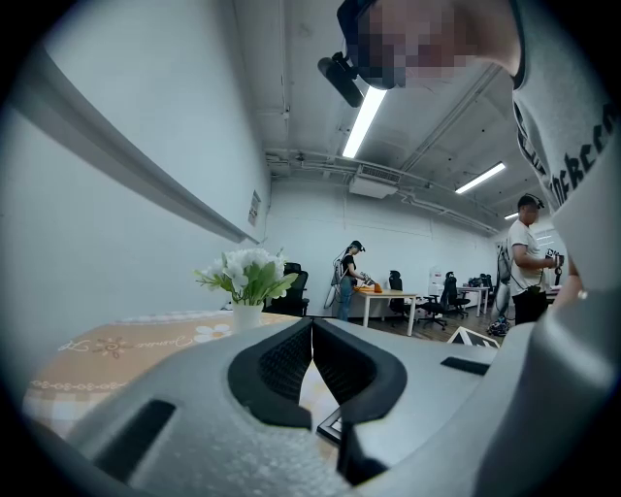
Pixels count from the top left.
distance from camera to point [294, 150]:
95 in
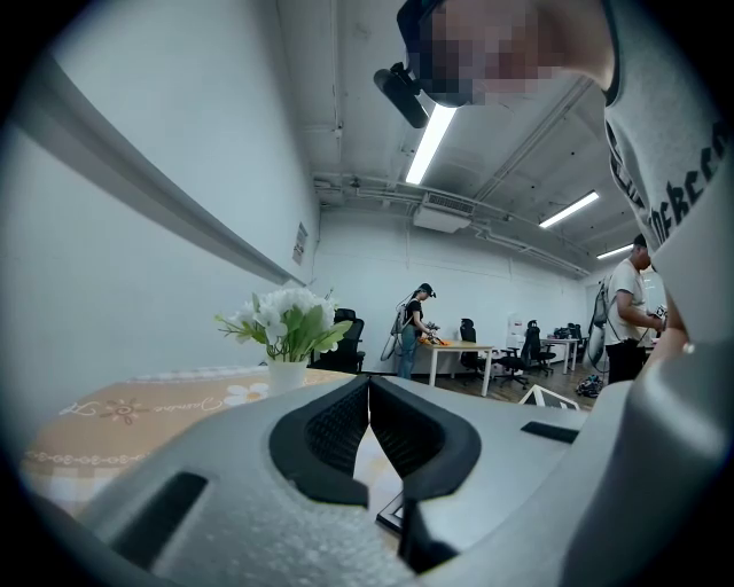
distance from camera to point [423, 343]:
96 in
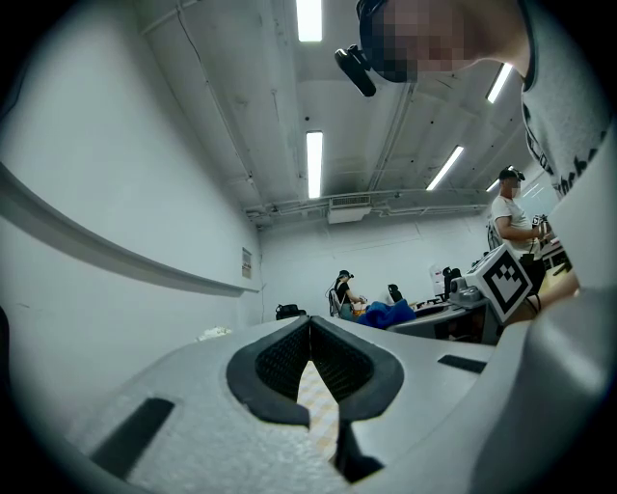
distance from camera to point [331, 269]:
135 in
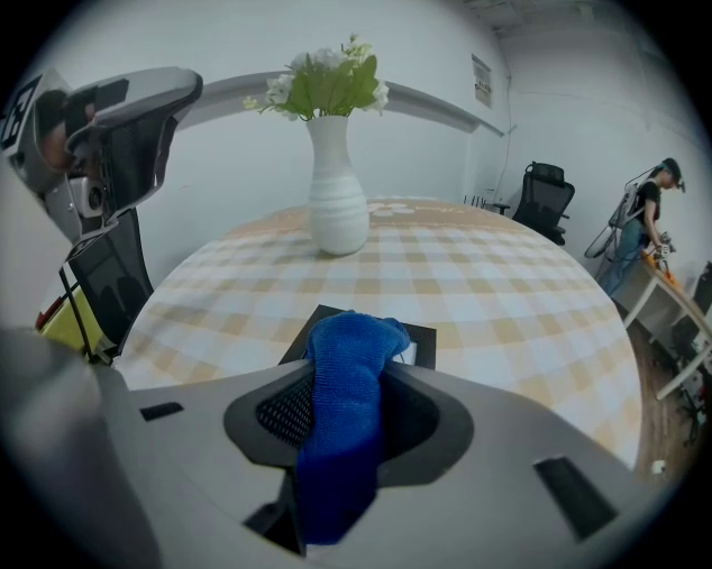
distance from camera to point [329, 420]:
3 in
